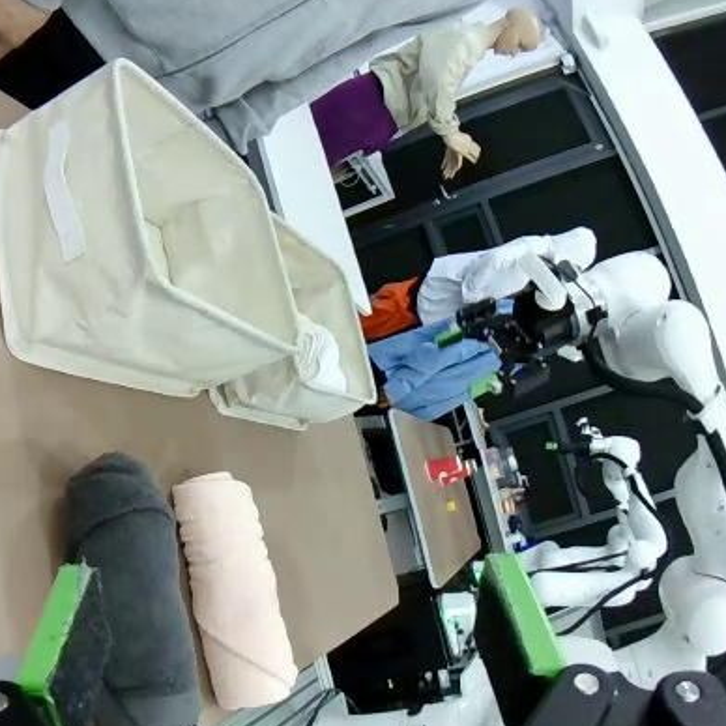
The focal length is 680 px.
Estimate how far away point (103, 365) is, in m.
0.558
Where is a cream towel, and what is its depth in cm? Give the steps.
Pixel: (234, 588)
Opposite edges: (208, 474), (259, 706)
Apparent size = √((259 - 208)² + (706 - 474)²) = 238 px
Actual size ≈ 21.2 cm
Depth = focal length × actual size / apparent size = 680 × 21.2 / 238 = 60.6 cm
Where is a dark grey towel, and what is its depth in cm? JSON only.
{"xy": [128, 603], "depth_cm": 42.7}
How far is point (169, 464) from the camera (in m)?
0.638
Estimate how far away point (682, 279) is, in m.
3.432
